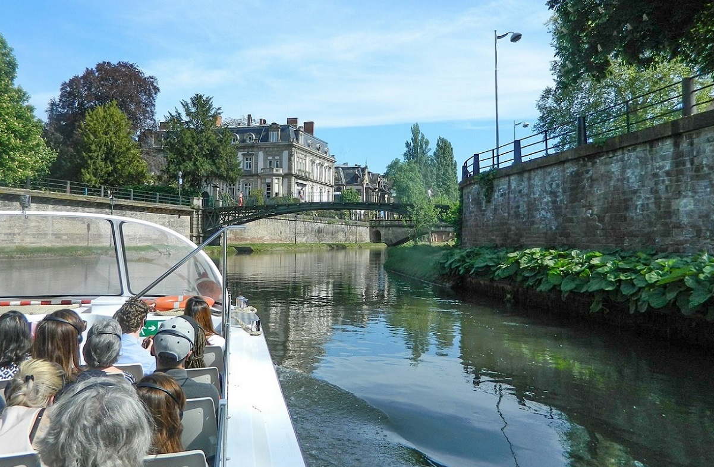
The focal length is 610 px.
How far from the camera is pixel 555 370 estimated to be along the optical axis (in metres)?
8.18

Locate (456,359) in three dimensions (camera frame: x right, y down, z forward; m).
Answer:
(1.48, 1.87, 9.04)

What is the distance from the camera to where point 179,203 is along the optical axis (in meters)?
46.3

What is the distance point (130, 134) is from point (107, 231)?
41190 millimetres

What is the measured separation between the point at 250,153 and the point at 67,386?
79502 mm

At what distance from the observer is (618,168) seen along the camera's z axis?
14.0 meters

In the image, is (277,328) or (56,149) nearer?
(277,328)

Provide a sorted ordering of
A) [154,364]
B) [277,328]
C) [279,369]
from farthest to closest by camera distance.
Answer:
[277,328] > [279,369] > [154,364]

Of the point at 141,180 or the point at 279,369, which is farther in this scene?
the point at 141,180

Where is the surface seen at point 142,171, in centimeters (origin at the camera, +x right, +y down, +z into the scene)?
(-1558, -449, 4414)

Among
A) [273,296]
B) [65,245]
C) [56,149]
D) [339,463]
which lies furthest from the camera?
[56,149]

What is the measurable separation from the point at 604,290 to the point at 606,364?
300cm

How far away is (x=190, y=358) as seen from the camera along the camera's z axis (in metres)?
3.54

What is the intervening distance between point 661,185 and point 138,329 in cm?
1142

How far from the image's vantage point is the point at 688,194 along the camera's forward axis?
11.6 meters

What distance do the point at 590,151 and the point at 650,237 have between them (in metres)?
3.13

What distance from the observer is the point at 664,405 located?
6.50 metres

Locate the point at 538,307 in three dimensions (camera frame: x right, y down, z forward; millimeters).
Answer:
(4192, 1713, 13914)

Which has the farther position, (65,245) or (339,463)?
(65,245)

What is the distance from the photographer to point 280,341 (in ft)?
34.5

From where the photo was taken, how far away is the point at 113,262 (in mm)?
6002

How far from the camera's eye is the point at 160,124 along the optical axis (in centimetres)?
6378

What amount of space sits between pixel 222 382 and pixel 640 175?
12228 mm
